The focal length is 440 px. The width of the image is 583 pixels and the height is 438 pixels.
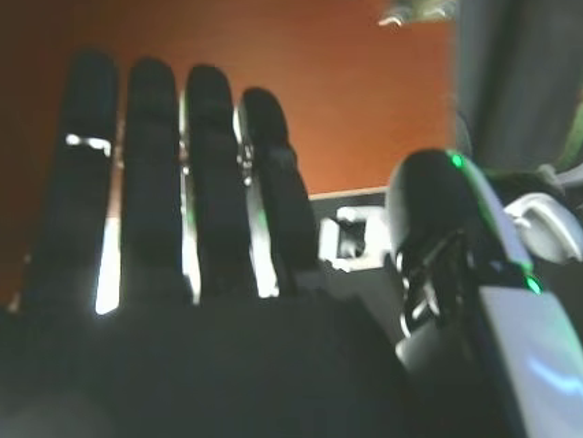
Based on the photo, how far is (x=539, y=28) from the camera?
664mm

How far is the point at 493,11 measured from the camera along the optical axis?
0.657 metres

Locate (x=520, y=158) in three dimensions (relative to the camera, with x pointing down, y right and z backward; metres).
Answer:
(-0.111, 0.416, -0.780)

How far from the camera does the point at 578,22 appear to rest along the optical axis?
2.145 ft

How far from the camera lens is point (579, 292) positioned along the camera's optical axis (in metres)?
0.903

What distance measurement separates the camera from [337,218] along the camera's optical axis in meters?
0.360

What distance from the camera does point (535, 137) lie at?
2.485 ft

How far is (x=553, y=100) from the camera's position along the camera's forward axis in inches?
28.38

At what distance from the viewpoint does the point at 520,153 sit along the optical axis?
778mm

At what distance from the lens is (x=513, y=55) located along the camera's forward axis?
69.0cm

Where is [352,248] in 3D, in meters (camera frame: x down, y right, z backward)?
(0.025, 0.051, -0.362)
